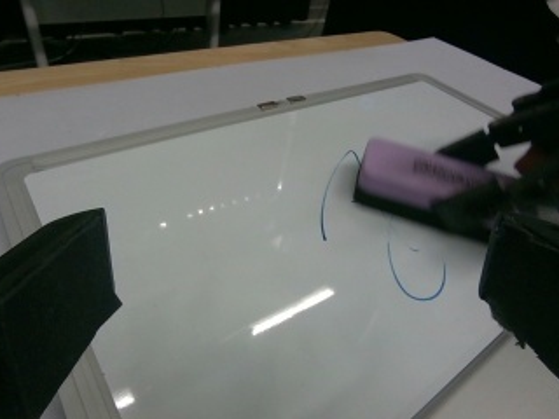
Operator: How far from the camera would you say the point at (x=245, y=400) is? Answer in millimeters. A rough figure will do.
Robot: 156 millimeters
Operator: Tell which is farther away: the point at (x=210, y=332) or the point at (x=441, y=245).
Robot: the point at (x=441, y=245)
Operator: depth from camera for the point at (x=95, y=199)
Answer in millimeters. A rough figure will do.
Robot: 224 millimeters
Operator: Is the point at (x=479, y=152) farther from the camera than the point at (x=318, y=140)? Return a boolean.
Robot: false
